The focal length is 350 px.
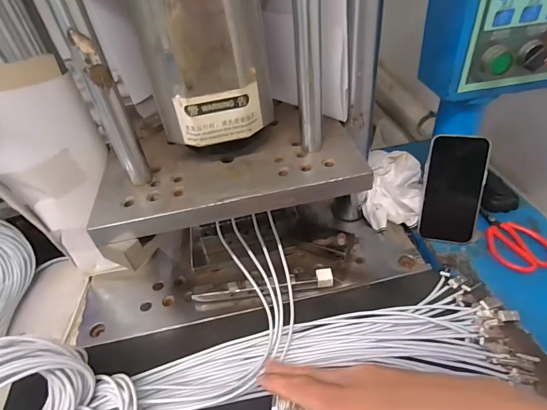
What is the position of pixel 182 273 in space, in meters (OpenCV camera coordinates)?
(-0.130, 0.099, 0.509)

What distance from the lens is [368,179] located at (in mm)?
351

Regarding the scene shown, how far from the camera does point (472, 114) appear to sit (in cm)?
46.1

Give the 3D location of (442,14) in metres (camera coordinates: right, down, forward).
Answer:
(0.194, -0.218, 0.405)

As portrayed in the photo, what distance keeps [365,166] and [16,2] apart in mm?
358

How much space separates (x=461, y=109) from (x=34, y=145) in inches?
19.53

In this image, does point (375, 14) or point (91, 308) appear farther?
point (91, 308)

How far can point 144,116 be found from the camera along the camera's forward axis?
0.454 metres

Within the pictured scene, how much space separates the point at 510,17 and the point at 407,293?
1.073 ft

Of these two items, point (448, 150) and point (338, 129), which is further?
point (448, 150)

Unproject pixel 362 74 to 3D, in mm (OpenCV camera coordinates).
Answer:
(106, -154, 417)

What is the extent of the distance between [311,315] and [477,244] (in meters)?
0.259

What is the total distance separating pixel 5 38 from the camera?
325mm

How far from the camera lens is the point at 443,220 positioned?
1.614ft

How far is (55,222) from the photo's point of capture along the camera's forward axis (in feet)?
1.490

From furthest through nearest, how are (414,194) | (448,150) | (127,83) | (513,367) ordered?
1. (414,194)
2. (448,150)
3. (127,83)
4. (513,367)

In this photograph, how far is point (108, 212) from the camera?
34.8 centimetres

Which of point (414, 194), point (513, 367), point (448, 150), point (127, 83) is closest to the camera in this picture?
point (513, 367)

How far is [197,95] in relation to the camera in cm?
33.0

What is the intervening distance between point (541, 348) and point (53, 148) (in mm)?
566

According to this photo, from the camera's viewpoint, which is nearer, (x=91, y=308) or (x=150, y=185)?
(x=150, y=185)

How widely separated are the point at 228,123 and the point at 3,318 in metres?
0.442

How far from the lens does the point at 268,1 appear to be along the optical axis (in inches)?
16.73
